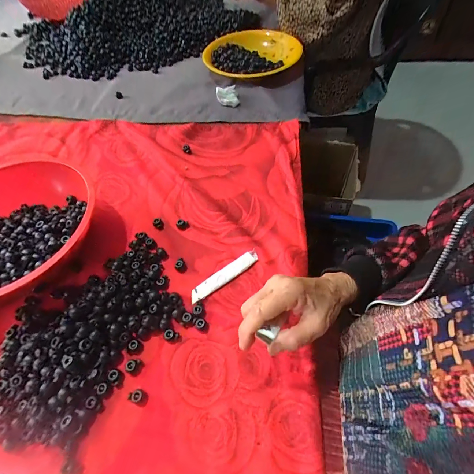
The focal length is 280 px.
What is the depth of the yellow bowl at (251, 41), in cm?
72.7
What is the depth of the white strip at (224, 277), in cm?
40.0
